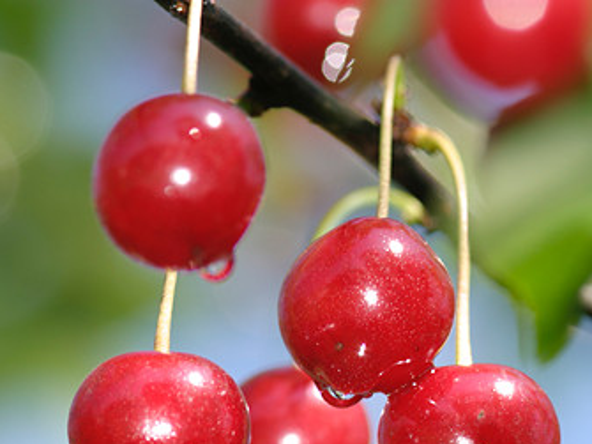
**camera to the cherry at [366, 308] distance pls**
The cherry at [366, 308] has a depth from the camera of 175 mm.

**is the point at [113, 407] nearer to camera compared to the point at [460, 84]**
Yes

**Which sits further from the lens, the point at [546, 177] or the point at [168, 248]?**
Of the point at [168, 248] and the point at [546, 177], the camera is farther from the point at [168, 248].

**distance from camera to the cherry stem at [462, 230]?**
The cherry stem at [462, 230] appears at a camera distance of 195 mm.

**what's the real distance the point at [546, 177] to the cherry stem at [462, 230]**
distance from the point at [546, 177] to the cherry stem at [462, 230] is roughly 38 mm

**How long would a straight line from the cherry at [366, 308] to the point at [460, 84] be?**
The Euclidean distance from the cherry at [366, 308] to the point at [460, 84] measures 70 mm.

